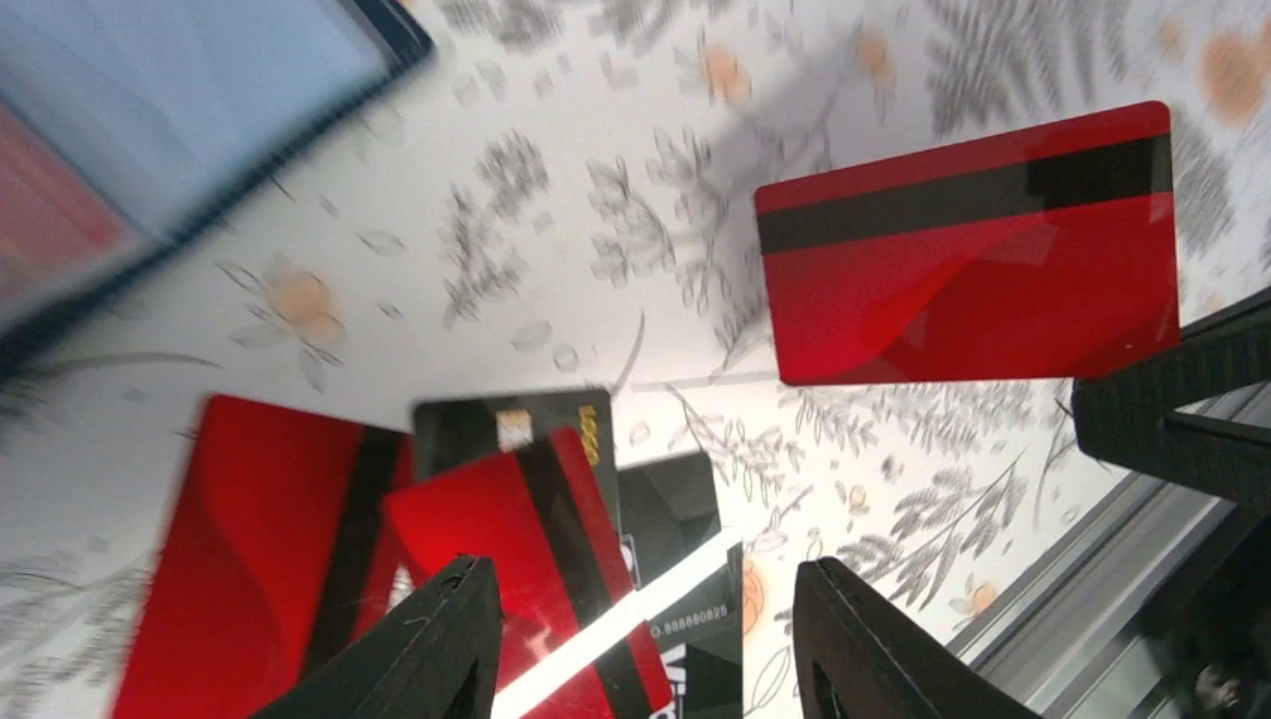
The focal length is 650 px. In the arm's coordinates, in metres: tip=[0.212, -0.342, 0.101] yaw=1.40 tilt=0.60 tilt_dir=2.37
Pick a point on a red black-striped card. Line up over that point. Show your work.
Red black-striped card: at (510, 510)
Going straight down, the gripper lands at: (537, 502)
Error right in the picture ≈ -0.007 m
Error up in the picture ≈ -0.001 m
Picture right, in the arm's axes = (cos(yaw), sin(yaw)) = (cos(1.40), sin(1.40)) = (0.170, 0.985)
Picture up, in the arm's axes = (-sin(yaw), cos(yaw)) = (-0.985, 0.170)
Move = error right * picture right + error up * picture up = -0.007 * (0.170, 0.985) + (-0.001) * (-0.985, 0.170) = (0.000, -0.007) m
Goal = tip + move = (0.212, -0.342) + (0.000, -0.007) = (0.212, -0.349) m
Length of the move = sqrt(0.000^2 + (-0.007)^2) = 0.007 m
Lined up to begin with (within 0.02 m)? 0.007 < 0.02, so yes
